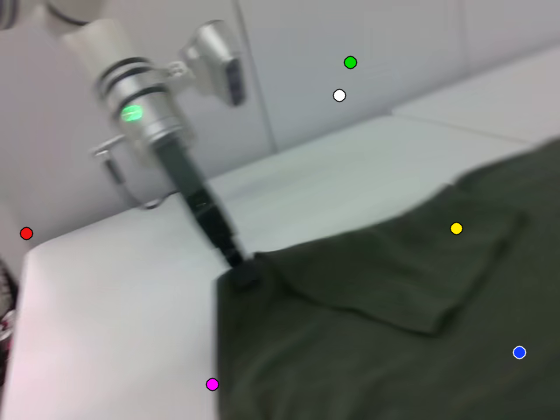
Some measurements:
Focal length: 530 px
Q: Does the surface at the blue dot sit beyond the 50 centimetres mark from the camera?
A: no
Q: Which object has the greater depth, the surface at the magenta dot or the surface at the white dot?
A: the surface at the white dot
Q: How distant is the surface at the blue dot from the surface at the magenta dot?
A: 20.5 centimetres
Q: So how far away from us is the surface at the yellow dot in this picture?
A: 48.1 centimetres
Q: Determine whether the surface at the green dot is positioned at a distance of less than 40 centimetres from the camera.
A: no
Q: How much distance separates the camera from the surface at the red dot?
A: 75.2 centimetres
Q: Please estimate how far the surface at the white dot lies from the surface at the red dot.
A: 52.4 centimetres
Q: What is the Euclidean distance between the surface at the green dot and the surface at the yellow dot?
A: 47.6 centimetres
